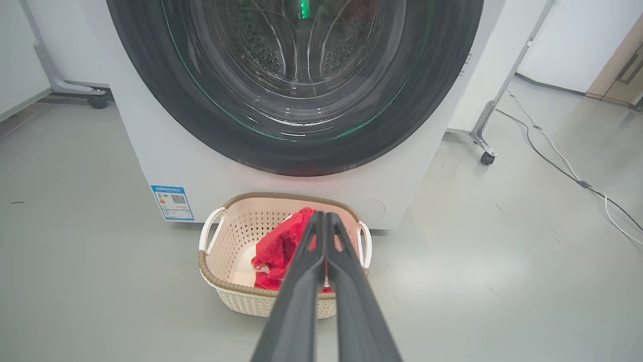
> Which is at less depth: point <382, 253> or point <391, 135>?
Looks like point <391, 135>.
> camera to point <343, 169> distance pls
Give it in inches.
Its depth is about 18.4 inches.
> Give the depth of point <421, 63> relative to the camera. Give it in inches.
Looks like 14.4 inches.
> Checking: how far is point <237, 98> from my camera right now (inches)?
That's 16.3 inches.
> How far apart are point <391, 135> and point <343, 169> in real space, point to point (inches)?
Approximately 4.1 inches.
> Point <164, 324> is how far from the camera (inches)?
Estimated at 16.1 inches.
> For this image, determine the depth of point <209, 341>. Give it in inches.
Looks like 16.2 inches.
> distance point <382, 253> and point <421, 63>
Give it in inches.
That's roughly 19.1 inches.
